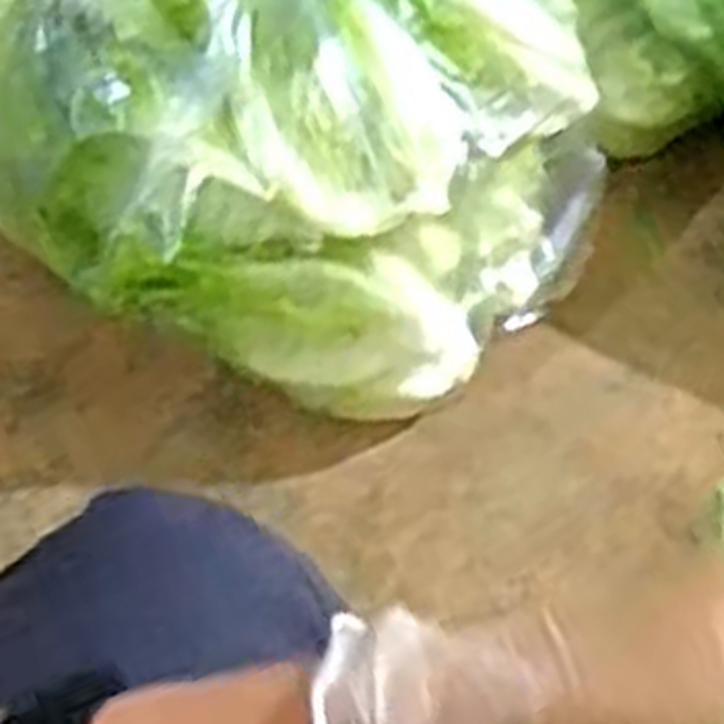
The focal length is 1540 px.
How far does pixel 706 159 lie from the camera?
1143mm

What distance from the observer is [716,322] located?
1118mm

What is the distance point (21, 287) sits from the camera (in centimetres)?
106.3

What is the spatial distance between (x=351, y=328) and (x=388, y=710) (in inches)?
24.46

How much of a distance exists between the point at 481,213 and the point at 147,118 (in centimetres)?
21.5

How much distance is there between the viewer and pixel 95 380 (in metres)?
1.003

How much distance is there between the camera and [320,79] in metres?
0.900

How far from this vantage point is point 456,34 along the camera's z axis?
93.6 centimetres

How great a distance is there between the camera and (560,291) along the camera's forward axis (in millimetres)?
1083

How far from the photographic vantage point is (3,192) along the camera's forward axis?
3.455ft

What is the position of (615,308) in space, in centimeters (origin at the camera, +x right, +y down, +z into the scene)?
(18.7, -3.9, 112.6)

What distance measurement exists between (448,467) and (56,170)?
0.318 m

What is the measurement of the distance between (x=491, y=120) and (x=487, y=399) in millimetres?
199

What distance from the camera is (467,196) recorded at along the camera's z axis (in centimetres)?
95.7

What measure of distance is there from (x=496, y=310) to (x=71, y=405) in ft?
0.918

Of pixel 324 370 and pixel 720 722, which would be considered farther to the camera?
pixel 324 370

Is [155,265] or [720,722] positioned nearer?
[720,722]

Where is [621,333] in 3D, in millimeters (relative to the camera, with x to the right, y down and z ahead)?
(192, -21, 1125)

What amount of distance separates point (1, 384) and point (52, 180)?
0.138 m

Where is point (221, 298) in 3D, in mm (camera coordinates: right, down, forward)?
(-83, -39, 931)
